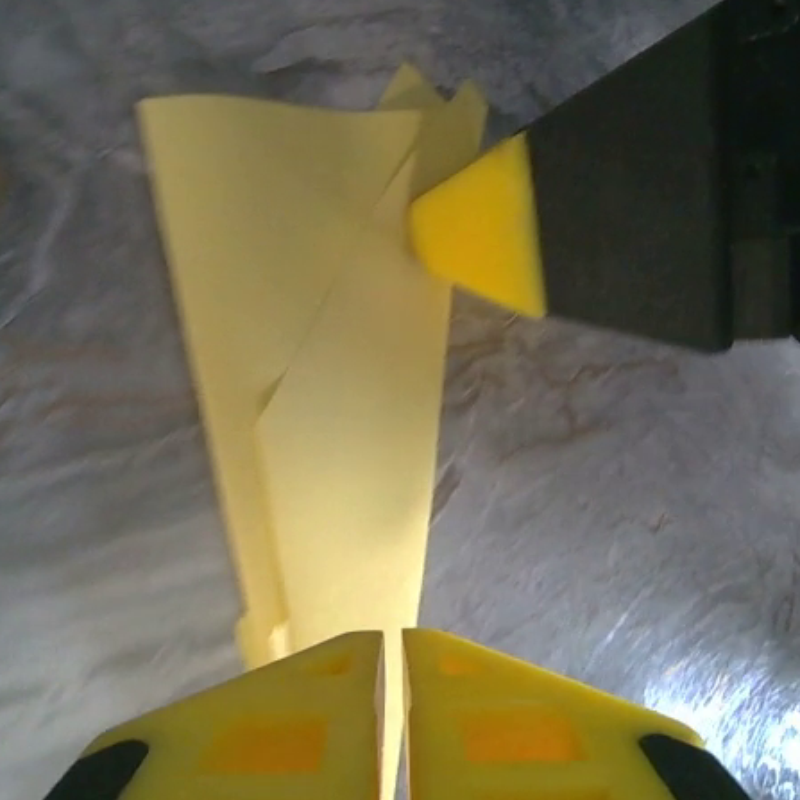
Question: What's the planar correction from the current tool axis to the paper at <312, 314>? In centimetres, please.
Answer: Left: 1.6 centimetres; up: 2.4 centimetres

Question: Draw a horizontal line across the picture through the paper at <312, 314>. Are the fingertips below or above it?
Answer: Below

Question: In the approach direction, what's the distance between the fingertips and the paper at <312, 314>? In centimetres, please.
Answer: 7.4 centimetres

